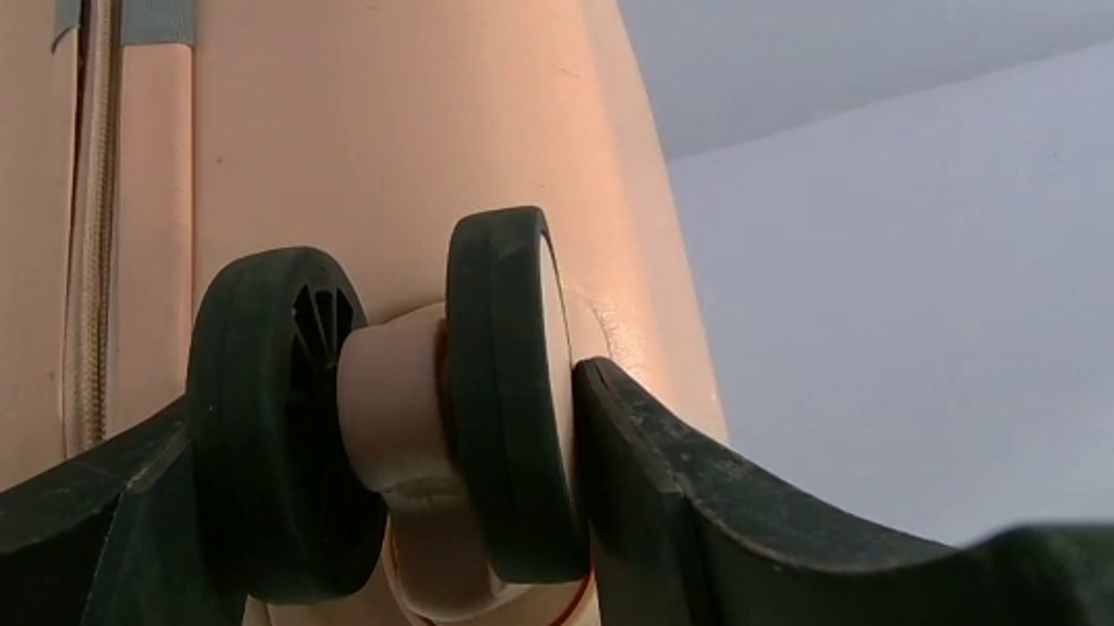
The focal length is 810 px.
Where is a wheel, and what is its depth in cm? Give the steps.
Location: (289, 510)
Opposite edges: (264, 254), (302, 601)
Size in the image = √((302 - 264)² + (601 - 254)²) = 349 px
Real size ≈ 4.8 cm
Distance from the camera = focal length · real size / size in the image = 810 · 4.8 / 349 = 11.1 cm
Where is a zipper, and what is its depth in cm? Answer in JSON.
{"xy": [100, 84], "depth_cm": 19.9}
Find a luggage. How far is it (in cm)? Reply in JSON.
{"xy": [248, 9], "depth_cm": 20.1}
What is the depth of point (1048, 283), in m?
0.805
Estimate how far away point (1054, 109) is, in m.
0.866
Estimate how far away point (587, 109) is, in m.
0.197
